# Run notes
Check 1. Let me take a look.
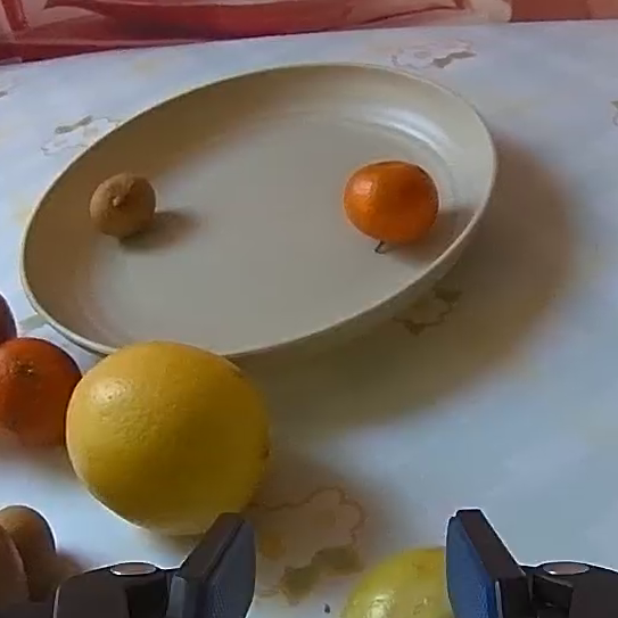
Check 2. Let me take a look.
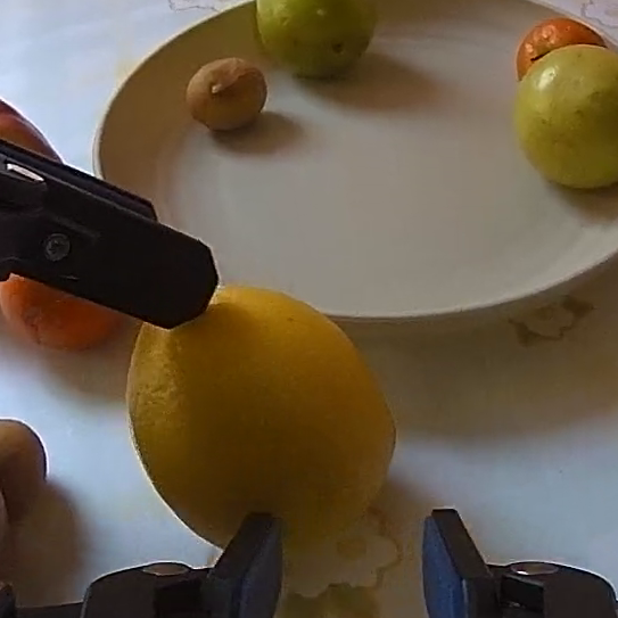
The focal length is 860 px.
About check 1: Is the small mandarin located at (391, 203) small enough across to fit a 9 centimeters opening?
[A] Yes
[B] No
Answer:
A
